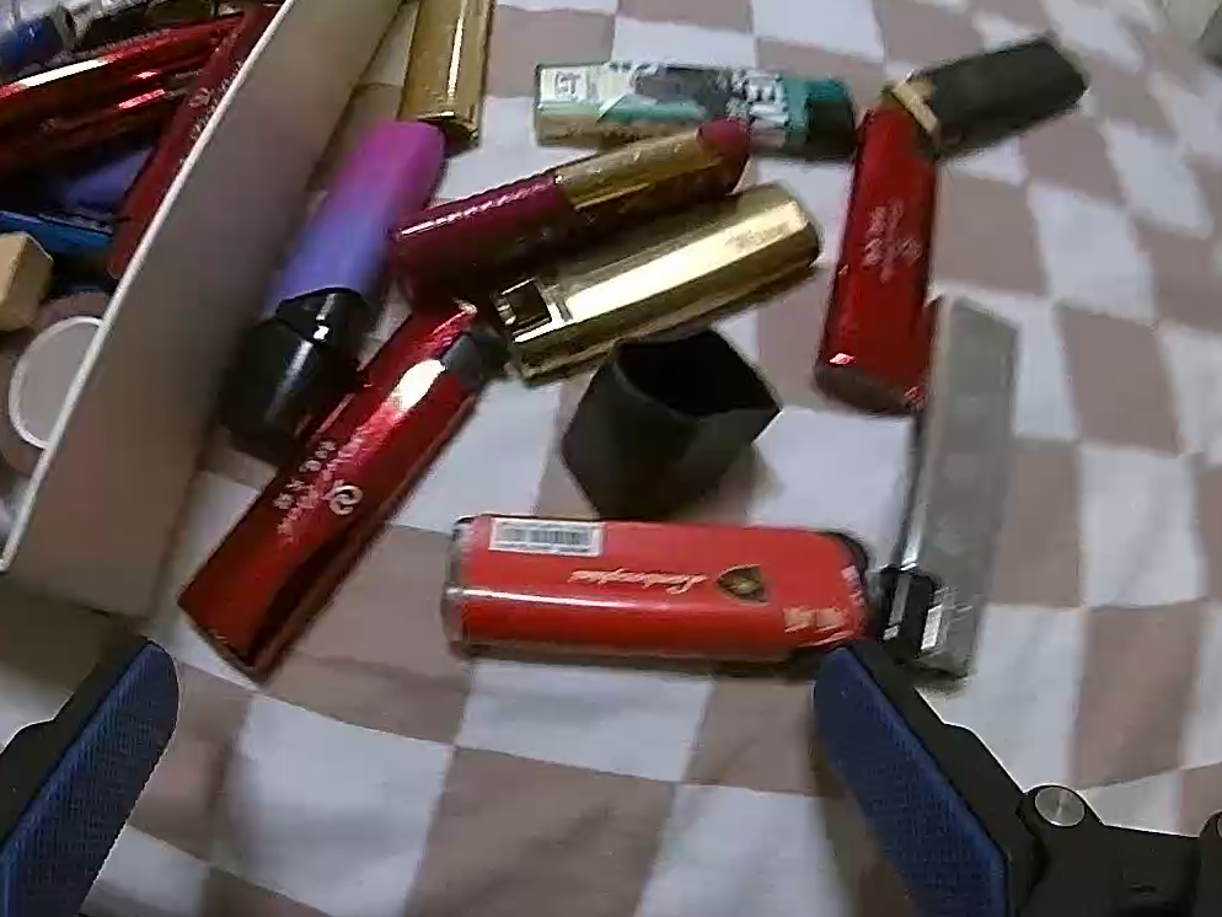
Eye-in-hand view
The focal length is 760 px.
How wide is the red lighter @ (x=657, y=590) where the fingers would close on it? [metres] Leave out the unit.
0.023
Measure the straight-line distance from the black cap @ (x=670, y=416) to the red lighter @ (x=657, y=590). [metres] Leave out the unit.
0.028
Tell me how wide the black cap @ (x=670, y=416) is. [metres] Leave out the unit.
0.038
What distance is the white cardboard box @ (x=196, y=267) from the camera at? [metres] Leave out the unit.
0.132
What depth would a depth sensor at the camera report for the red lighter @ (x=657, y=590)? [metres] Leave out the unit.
0.118
